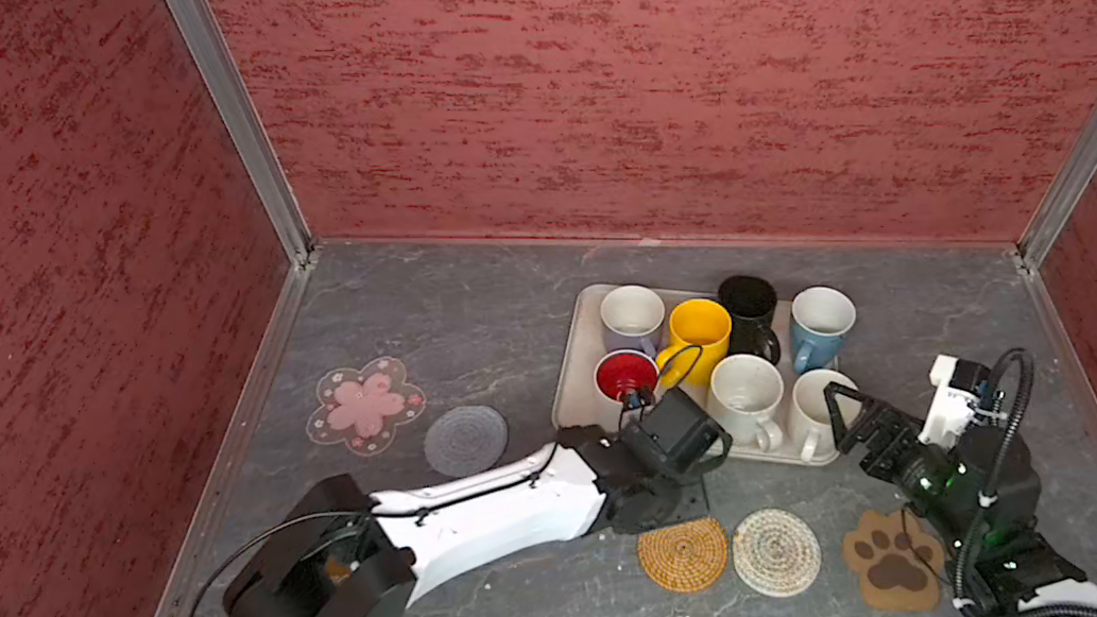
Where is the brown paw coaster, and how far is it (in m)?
(895, 562), 0.905 m
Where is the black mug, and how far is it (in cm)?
(749, 300), 103.8 cm
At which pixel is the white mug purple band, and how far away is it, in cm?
(631, 316), 109.6 cm
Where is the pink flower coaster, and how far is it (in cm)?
(361, 410), 104.9 cm
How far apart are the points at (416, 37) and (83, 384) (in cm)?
55.3
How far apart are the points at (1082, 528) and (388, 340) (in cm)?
95.3
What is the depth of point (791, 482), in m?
0.980
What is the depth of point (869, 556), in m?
0.911
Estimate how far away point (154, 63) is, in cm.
90.7
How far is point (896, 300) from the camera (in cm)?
117.0
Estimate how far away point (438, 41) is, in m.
0.990
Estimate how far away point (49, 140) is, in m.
0.750
